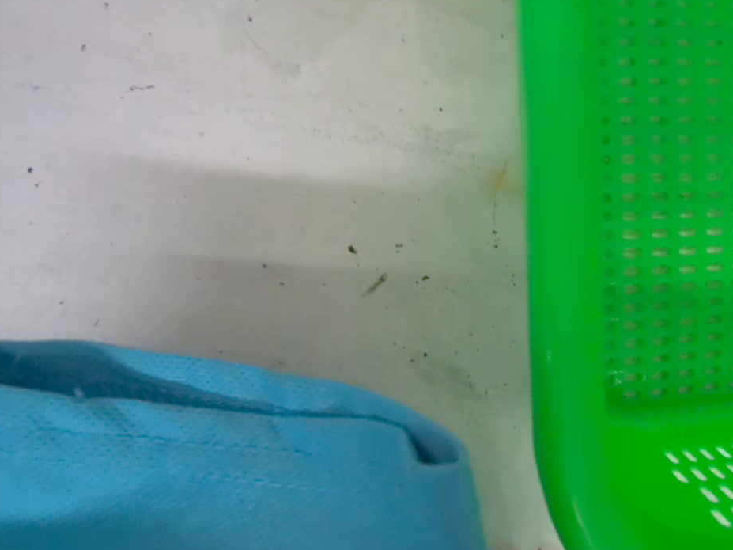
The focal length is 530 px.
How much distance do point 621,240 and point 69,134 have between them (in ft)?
0.627

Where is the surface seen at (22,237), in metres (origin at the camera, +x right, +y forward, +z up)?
(-0.106, 0.205, 0.009)

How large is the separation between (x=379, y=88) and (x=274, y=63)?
1.39 inches

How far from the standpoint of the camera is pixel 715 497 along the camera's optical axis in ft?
0.477

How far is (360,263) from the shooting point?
200 millimetres

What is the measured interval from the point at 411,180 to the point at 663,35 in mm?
109

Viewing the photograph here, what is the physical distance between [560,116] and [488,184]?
0.097 metres

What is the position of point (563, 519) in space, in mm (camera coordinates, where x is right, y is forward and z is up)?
(41, 102, -49)

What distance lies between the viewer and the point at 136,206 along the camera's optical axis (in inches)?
8.03

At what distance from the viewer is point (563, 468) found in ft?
0.331

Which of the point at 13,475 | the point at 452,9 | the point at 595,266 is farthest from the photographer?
the point at 452,9

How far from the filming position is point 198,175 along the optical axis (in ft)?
0.668

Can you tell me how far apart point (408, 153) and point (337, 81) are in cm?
3.3

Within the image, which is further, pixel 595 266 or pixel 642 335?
pixel 642 335

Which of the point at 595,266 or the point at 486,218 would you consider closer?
the point at 595,266

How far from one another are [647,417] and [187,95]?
7.78 inches

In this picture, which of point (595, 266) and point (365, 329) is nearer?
point (595, 266)

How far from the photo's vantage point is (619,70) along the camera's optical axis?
19.4 cm

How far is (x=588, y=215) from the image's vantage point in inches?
4.08

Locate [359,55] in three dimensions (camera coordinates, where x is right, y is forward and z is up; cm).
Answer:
(0.0, 20.3, 7.0)

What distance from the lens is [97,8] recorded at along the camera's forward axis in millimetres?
206

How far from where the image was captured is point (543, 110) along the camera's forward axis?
103 millimetres

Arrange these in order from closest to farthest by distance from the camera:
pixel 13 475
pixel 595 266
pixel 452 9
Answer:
pixel 595 266
pixel 13 475
pixel 452 9
